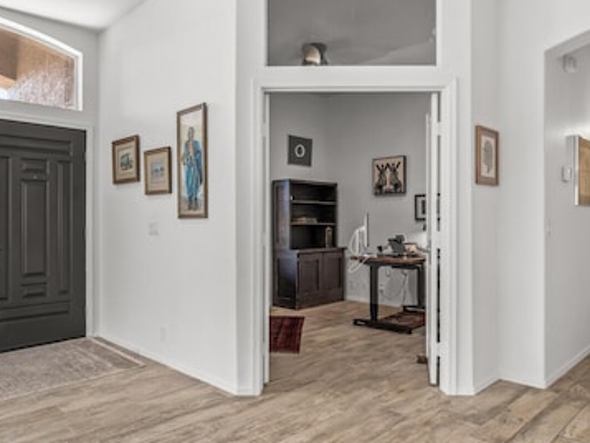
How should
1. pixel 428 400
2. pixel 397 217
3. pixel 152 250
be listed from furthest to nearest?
pixel 397 217 > pixel 152 250 > pixel 428 400

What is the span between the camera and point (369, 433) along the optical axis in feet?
9.36

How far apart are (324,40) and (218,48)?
76 cm

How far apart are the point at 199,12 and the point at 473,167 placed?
2.21 meters

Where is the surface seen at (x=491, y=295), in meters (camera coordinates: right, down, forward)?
(1.39, 0.52, 3.75)

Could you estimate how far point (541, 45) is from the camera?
364 centimetres

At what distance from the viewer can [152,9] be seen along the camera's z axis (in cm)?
429

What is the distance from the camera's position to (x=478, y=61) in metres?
3.57

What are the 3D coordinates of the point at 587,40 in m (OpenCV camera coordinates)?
(1.97, -1.22, 3.61)

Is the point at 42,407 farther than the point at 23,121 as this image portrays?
No

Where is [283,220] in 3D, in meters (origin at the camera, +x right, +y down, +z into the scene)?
(-0.16, -0.01, 6.82)

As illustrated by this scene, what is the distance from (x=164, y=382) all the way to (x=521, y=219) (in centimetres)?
279

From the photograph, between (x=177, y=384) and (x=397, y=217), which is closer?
(x=177, y=384)

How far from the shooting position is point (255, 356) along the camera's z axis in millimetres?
3444

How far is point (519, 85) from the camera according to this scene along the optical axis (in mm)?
3748

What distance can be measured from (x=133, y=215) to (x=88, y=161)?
2.85 feet

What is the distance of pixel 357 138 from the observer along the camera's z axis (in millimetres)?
7481

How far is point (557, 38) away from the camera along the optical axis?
11.7 ft

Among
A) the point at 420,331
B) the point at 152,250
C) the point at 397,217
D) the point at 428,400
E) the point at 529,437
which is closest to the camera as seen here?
the point at 529,437

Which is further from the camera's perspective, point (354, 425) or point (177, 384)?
point (177, 384)

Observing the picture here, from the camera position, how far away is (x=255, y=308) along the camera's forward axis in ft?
11.4

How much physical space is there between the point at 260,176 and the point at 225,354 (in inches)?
48.8

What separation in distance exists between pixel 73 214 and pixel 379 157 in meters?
4.08
